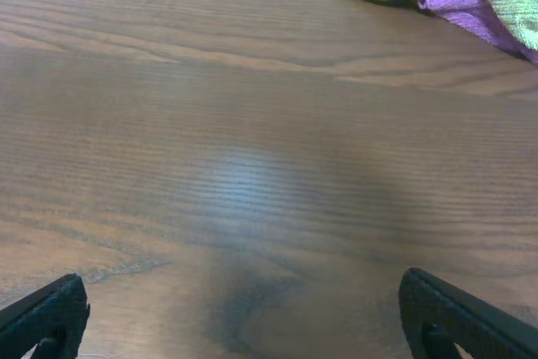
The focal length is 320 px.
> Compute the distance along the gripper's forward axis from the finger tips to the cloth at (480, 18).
approximately 0.283 meters
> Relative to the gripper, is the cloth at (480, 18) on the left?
no
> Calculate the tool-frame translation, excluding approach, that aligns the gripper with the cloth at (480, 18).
right: 0.241 meters / up: 0.083 meters
